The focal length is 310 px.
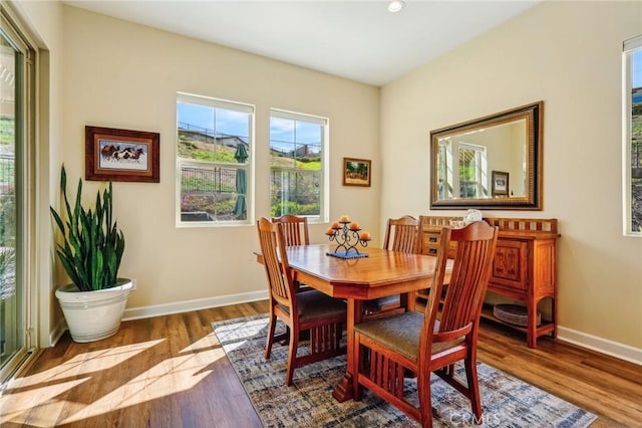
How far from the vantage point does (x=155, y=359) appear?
2.20 m

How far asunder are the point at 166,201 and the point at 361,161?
2.55 metres

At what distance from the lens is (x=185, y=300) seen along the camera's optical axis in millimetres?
3209

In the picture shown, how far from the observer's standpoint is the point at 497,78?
9.94 feet

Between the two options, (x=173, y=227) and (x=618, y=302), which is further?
(x=173, y=227)

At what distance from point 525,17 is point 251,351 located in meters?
3.68

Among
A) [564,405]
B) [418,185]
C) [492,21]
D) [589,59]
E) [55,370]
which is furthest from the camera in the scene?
[418,185]

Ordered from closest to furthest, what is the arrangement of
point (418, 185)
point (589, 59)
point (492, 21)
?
point (589, 59), point (492, 21), point (418, 185)

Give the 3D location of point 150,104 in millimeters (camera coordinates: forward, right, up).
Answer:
(3043, -1672, 1070)

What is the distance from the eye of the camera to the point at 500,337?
102 inches

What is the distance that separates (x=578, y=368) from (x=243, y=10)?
12.5ft

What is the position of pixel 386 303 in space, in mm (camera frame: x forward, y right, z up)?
(2234, 474, -648)

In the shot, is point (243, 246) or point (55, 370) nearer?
point (55, 370)

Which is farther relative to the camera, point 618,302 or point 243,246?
point 243,246

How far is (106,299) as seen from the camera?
243cm

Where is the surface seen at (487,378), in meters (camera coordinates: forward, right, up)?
(1.94, 1.04, -1.03)

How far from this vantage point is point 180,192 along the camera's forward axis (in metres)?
3.26

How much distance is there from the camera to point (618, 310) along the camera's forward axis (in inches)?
89.0

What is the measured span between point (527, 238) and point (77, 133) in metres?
3.90

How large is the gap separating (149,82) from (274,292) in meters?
2.45

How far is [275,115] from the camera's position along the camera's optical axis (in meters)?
3.78

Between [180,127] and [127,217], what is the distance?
106 centimetres

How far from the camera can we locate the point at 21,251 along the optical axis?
2176mm
